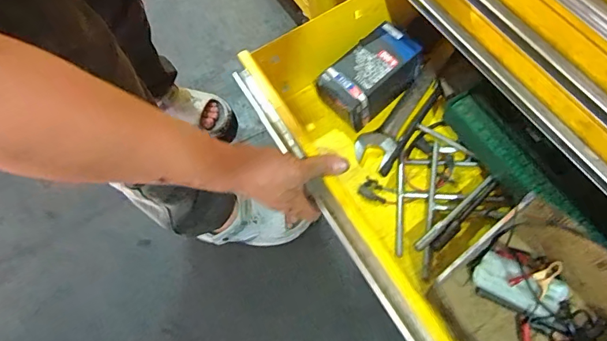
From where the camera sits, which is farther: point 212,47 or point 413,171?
point 212,47

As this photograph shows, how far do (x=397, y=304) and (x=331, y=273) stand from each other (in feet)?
1.76

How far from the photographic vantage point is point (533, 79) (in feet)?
1.47

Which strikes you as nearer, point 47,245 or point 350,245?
point 350,245

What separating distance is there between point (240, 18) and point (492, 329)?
111.6 cm

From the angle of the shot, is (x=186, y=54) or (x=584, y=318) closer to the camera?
(x=584, y=318)

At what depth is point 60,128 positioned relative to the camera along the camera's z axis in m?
0.34

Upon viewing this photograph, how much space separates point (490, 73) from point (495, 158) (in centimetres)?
13.3

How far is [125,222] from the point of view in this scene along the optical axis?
1.16 m

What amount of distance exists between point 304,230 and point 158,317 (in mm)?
369

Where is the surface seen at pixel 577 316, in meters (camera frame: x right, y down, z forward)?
(0.340, 0.181, 0.528)

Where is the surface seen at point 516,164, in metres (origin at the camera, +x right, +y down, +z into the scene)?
(0.280, -0.008, 0.548)

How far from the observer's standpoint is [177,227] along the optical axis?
0.91 m

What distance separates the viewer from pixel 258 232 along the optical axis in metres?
1.00

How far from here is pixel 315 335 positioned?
38.10 inches

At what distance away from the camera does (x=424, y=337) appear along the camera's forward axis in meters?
0.46

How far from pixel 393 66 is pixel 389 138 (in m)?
0.11

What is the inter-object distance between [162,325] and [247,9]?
0.90m

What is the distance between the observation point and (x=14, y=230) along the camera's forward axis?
3.899 ft

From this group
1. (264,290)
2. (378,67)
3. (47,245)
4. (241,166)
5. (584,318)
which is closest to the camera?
(241,166)

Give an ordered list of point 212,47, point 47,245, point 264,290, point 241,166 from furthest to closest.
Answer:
1. point 212,47
2. point 47,245
3. point 264,290
4. point 241,166

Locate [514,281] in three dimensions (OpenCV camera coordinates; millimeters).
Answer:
(263, 137, 533)

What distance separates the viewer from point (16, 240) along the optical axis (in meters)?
1.18
